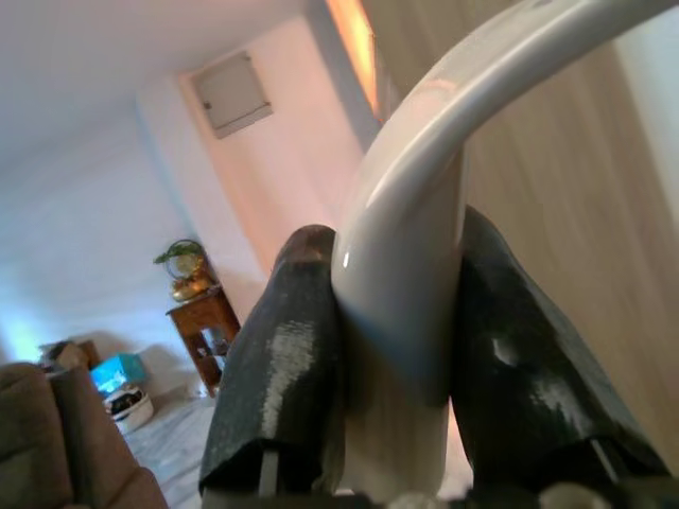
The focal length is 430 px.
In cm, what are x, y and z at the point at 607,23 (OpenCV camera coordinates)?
(5.1, -4.3, 8.1)

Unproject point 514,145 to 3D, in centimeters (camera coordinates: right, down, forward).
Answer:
(36.5, -21.8, 89.9)

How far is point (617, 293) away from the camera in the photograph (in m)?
0.911

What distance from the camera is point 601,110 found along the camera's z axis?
2.836ft

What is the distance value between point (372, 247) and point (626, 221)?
1019 mm

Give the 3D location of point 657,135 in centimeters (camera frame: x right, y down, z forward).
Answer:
(61.6, -22.2, 82.9)

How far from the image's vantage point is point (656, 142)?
33.04 inches

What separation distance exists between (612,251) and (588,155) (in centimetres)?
21.1

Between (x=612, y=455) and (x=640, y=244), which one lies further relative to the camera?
(x=640, y=244)

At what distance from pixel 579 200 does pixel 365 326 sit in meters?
0.975

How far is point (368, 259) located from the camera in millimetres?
61

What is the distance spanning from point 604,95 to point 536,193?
0.229 metres

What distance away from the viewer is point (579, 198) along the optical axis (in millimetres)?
896

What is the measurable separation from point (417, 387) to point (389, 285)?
2.0 centimetres

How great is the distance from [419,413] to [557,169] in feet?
3.123

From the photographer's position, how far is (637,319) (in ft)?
3.007

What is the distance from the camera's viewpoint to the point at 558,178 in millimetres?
896

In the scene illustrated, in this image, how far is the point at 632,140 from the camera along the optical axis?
2.831 feet

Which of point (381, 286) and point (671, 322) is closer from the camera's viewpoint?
point (381, 286)

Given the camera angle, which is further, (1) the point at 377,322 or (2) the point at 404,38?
(2) the point at 404,38

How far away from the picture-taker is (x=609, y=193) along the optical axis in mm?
885
